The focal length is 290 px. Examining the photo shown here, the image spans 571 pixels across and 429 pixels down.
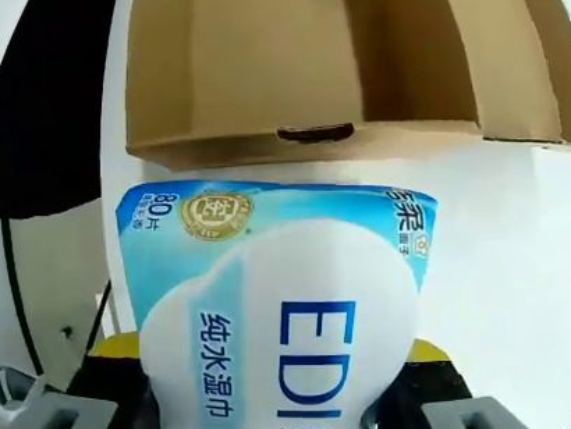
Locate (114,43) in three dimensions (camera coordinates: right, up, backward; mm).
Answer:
(-141, 145, -187)

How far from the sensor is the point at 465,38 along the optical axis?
0.330ft

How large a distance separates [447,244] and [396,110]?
0.104 metres

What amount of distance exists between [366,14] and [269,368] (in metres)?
0.235

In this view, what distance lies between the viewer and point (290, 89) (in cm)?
18.7

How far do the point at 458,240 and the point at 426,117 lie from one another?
0.100 meters

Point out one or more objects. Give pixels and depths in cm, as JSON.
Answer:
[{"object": "black cloth", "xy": [48, 74], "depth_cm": 18.6}]

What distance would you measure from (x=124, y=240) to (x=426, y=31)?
6.89 inches

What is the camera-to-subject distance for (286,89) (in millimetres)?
187

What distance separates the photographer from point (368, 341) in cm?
6.6

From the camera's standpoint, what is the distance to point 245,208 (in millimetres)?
76

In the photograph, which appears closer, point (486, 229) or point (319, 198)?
point (319, 198)

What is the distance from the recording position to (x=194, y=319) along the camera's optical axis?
6.7 centimetres

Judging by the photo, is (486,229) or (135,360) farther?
(486,229)

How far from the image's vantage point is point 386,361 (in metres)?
0.067

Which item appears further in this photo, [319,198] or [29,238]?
[29,238]

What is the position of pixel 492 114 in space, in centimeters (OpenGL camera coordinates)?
(9.7, 4.5, -10.6)

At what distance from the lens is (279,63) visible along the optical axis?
0.610ft
